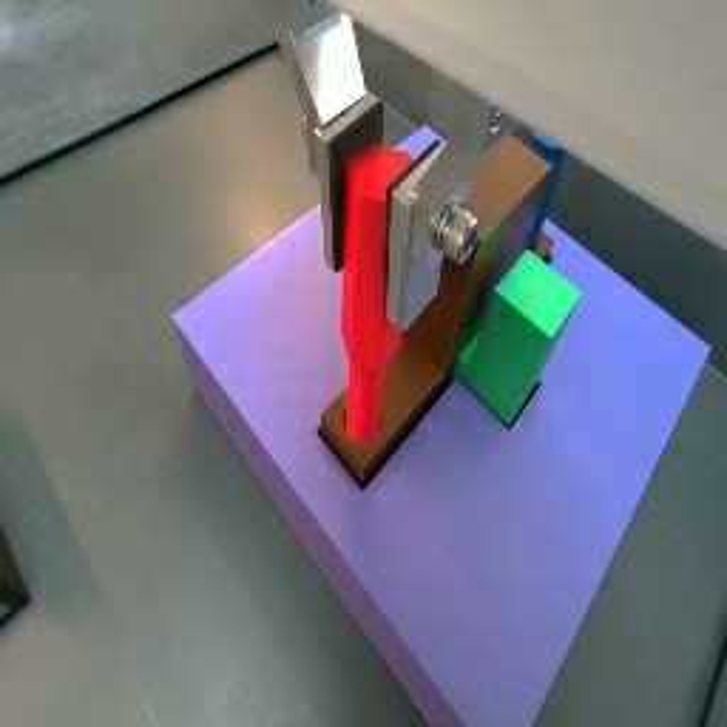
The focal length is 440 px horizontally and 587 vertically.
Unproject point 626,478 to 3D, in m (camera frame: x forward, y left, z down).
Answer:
(0.224, -0.138, 0.044)

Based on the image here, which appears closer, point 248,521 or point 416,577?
point 416,577

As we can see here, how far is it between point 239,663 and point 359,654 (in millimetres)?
61

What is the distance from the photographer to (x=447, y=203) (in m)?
0.112

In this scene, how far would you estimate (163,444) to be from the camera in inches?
10.79

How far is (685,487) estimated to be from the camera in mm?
286

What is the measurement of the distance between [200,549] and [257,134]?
29.7cm

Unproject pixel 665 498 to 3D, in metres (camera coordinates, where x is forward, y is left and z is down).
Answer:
(0.281, -0.199, 0.065)

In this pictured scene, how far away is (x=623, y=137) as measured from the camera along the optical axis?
0.061m

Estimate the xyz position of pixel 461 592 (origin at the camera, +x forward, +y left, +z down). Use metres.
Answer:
(0.194, -0.047, 0.076)

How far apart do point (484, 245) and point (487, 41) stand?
0.118 meters

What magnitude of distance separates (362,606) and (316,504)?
4.3cm

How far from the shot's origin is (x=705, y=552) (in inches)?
10.50

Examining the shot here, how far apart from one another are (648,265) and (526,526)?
229 mm

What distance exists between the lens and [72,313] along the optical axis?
0.313m

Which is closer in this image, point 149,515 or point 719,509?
point 149,515

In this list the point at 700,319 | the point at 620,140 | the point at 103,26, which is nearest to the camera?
the point at 620,140

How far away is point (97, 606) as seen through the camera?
23.1cm

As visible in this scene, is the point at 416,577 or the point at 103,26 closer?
the point at 416,577

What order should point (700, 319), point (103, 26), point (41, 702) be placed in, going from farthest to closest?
point (103, 26) → point (700, 319) → point (41, 702)

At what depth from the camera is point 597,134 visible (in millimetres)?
63

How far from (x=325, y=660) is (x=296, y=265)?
0.169 m

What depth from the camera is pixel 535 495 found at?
217 millimetres
